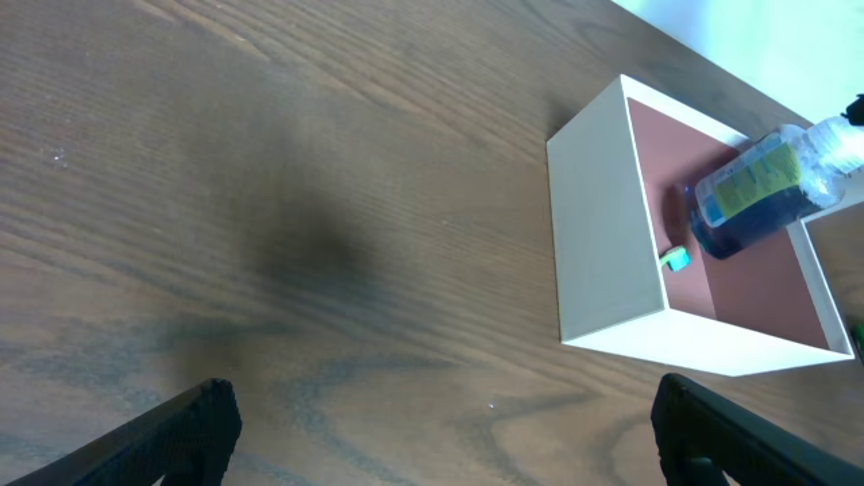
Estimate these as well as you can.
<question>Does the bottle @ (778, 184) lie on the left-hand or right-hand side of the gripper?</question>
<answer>To reach the bottle @ (778, 184), the hand has to go right.</answer>
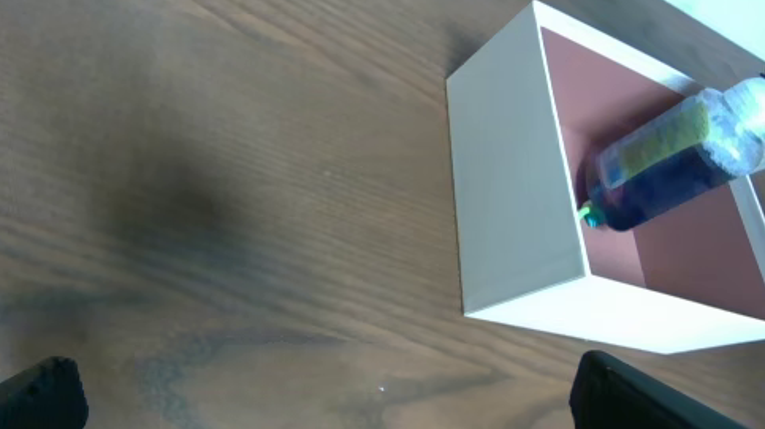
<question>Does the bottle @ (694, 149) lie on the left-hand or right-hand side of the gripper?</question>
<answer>To reach the bottle @ (694, 149), the hand has to go right.</answer>
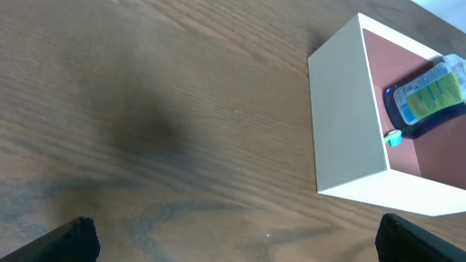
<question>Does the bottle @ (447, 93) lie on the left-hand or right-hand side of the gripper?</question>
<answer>To reach the bottle @ (447, 93), the hand has to go right.</answer>
